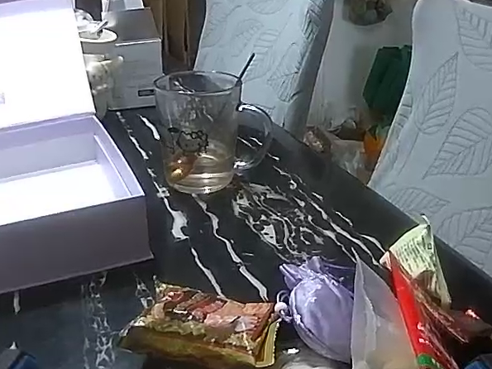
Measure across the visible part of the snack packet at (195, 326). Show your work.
Real size ≈ 8.1 cm
Opposite edges: (139, 316), (274, 341)
Apparent size = √((274 − 139)² + (341 − 316)²) = 137 px
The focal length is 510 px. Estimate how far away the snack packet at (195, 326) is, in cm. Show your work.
Distance from the camera = focal length × real size ÷ apparent size = 510 × 8.1 ÷ 137 = 30.2 cm
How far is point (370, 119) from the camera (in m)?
2.424
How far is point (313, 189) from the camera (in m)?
0.532
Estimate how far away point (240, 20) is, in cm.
104.5
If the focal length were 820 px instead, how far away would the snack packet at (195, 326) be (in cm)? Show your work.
Distance from the camera = focal length × real size ÷ apparent size = 820 × 8.1 ÷ 137 = 48.5 cm
